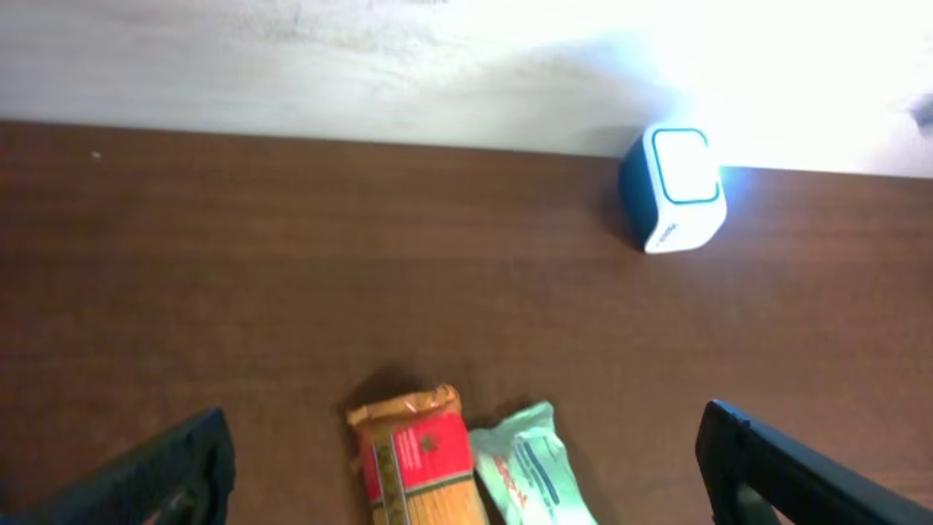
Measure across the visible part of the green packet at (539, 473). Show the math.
True size: about 6.8 cm
Endpoints: (489, 492), (569, 462)
Size in the image = sqrt((569 - 489)^2 + (492 - 462)^2) = 85 px
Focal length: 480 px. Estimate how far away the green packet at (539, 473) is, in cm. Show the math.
Depth = focal length * true size / size in the image = 480 * 6.8 / 85 = 38.4 cm
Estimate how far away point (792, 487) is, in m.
0.064
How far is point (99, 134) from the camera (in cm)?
47.1
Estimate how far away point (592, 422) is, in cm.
42.5
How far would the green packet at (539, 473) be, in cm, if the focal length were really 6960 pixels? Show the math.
Depth = focal length * true size / size in the image = 6960 * 6.8 / 85 = 556.8 cm
